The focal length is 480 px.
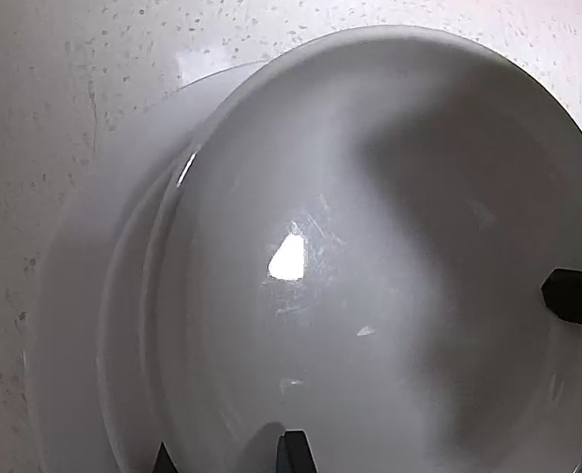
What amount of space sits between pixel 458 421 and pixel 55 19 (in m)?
0.233

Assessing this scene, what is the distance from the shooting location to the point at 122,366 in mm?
127

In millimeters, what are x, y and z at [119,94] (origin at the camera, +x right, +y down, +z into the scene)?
(-63, -56, 168)

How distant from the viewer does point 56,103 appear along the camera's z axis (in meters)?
0.163

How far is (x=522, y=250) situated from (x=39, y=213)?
159mm

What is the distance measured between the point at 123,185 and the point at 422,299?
0.342 feet

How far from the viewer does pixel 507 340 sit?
5.78 inches

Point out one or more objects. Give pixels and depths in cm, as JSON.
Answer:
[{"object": "big white plate", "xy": [388, 311], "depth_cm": 14.5}]

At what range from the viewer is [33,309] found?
129 mm

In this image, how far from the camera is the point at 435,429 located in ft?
0.435

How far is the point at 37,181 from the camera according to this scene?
0.481ft

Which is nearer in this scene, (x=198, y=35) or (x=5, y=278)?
(x=5, y=278)

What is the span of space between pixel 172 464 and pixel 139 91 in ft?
0.444

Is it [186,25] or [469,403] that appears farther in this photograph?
[186,25]

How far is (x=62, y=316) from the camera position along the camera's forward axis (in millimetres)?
130

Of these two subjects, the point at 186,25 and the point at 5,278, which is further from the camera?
the point at 186,25

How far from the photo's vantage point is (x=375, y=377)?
136 millimetres

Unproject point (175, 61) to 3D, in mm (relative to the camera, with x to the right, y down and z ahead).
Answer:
(-44, -72, 180)
